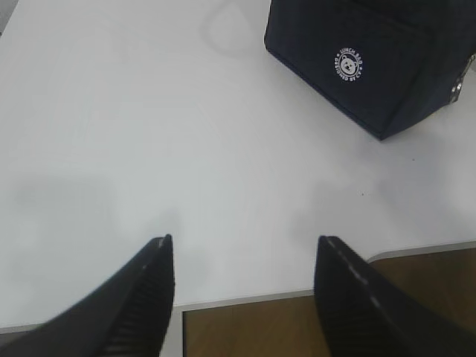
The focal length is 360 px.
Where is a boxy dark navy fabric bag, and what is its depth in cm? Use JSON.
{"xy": [389, 61], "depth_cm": 31.9}
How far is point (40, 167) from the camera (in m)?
0.38
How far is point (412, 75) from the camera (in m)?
0.31
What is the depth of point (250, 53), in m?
0.48
